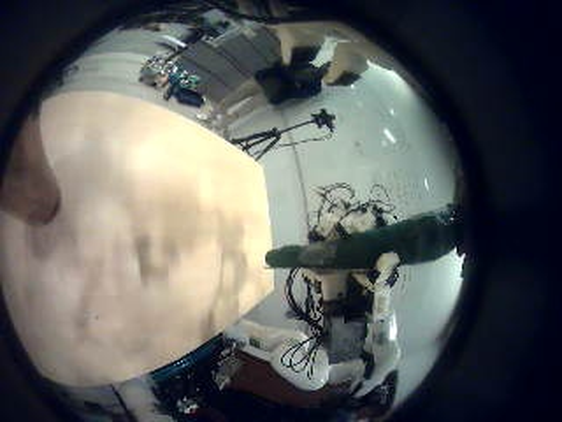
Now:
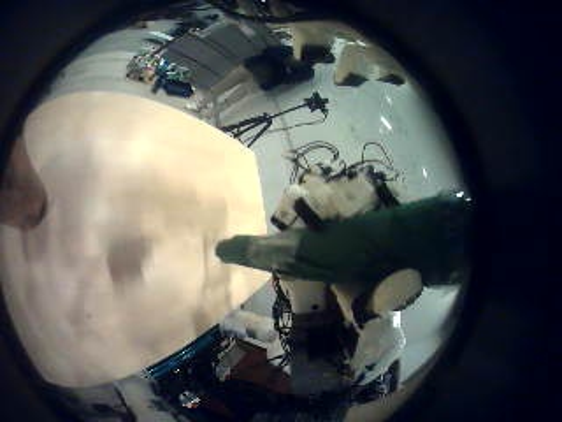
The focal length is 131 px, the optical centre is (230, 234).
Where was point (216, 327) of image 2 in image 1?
[220, 336]
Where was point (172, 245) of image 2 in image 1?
[183, 252]
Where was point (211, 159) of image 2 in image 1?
[222, 170]
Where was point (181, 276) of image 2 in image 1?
[189, 284]
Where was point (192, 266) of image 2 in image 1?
[200, 274]
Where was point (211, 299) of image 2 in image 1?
[216, 308]
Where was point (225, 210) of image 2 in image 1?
[234, 220]
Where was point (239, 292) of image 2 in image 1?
[243, 303]
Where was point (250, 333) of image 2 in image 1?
[253, 341]
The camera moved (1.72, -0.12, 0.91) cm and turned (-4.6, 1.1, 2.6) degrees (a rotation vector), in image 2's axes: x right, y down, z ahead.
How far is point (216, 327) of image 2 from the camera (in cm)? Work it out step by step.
Same point in image 1: (220, 336)
Lens distortion: too large to triangulate
Depth by eye ≈ 46.9 cm
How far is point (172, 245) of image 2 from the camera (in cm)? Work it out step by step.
Same point in image 1: (183, 252)
Lens distortion: small
Corrected for the turn = (183, 252) rotated by (4.6, -1.1, -2.6) degrees = (181, 244)
Shift in x = 181 − 172 = 9 px, too small to triangulate
Depth by eye ≈ 28.9 cm
